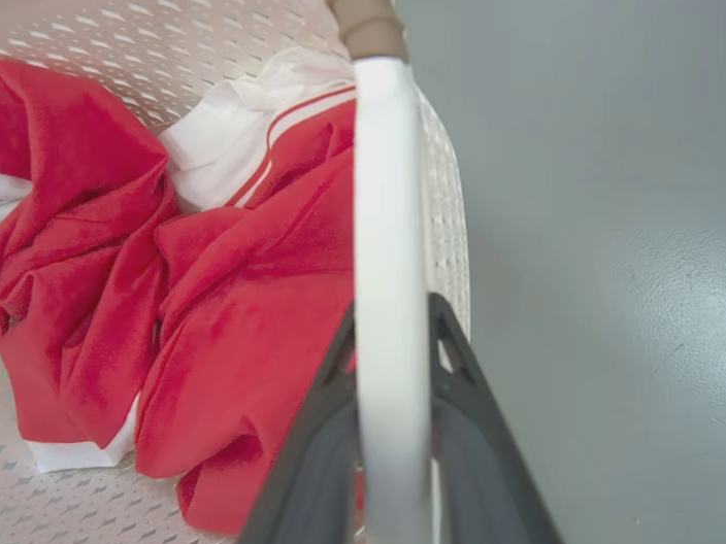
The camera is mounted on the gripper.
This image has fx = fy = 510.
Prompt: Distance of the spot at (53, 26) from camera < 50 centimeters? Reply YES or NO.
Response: YES

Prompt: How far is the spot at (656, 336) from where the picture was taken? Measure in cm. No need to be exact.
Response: Roughly 29 centimeters from the viewpoint.

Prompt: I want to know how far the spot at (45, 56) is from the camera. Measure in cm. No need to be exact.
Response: Its depth is about 21 centimeters.

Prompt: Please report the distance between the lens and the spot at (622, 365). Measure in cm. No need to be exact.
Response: Roughly 30 centimeters.

